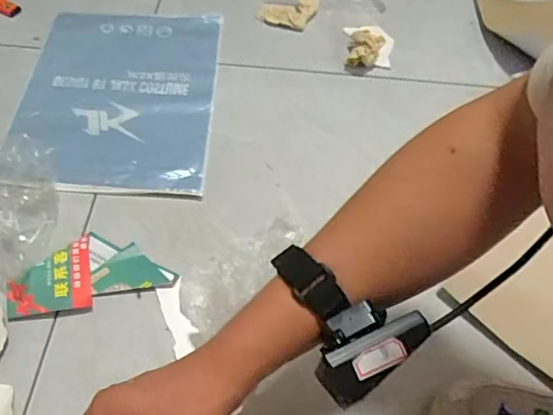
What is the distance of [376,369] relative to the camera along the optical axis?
316mm

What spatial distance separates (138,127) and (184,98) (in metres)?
0.08

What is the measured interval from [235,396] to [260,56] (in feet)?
1.89

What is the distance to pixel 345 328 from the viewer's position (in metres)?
0.32

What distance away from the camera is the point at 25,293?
49.9 centimetres

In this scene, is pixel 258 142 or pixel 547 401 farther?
pixel 258 142

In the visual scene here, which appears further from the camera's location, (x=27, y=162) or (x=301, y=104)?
(x=301, y=104)

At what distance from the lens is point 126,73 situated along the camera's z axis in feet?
2.38

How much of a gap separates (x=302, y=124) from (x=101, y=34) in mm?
347

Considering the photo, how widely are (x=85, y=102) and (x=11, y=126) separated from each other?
106 mm

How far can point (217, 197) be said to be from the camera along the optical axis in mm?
614

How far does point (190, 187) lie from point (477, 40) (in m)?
0.52

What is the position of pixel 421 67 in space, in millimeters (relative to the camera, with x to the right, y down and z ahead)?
(203, -203, 806)

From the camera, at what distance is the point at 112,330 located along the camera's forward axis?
510 millimetres

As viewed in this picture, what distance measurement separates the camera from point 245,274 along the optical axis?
478mm

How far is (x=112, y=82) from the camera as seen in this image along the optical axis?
715 millimetres

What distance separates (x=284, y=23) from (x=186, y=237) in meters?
0.42

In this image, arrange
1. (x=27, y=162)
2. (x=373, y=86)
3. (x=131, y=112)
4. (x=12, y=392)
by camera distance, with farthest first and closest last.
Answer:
(x=373, y=86), (x=131, y=112), (x=27, y=162), (x=12, y=392)

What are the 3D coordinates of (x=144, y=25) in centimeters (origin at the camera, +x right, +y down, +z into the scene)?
(-20.8, -28.5, 79.5)

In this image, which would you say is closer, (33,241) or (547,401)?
(547,401)

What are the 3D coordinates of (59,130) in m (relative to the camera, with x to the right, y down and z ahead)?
(-0.287, -0.102, 0.651)

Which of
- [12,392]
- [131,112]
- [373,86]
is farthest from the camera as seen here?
[373,86]

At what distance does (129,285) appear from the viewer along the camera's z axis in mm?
530
